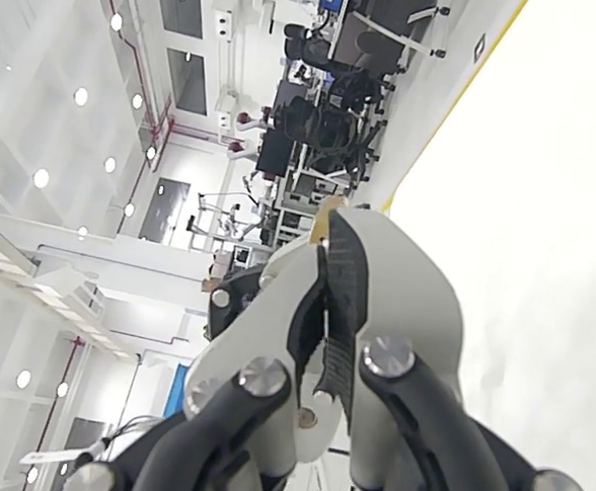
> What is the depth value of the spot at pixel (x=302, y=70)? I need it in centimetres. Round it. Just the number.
435
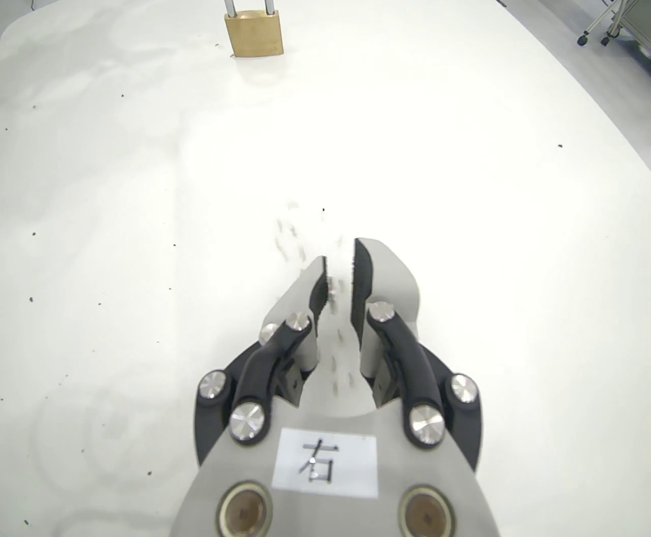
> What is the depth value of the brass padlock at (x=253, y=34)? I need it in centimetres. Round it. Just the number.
21
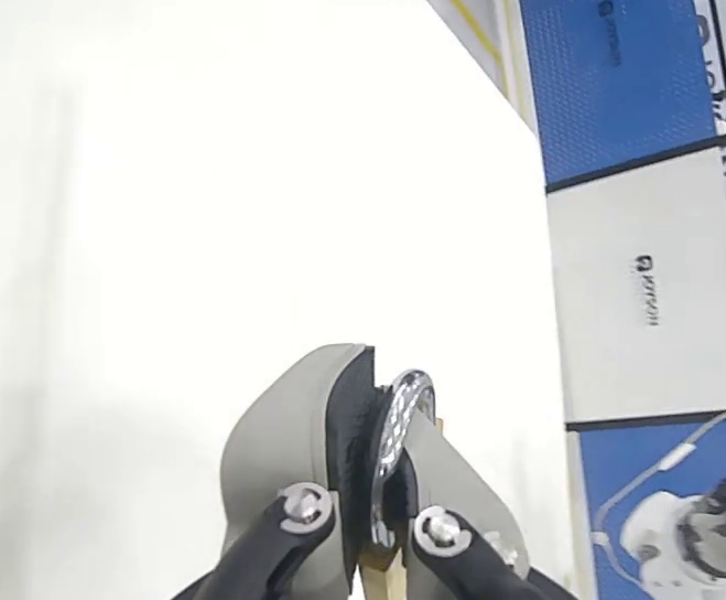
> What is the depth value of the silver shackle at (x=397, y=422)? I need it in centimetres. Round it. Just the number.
11
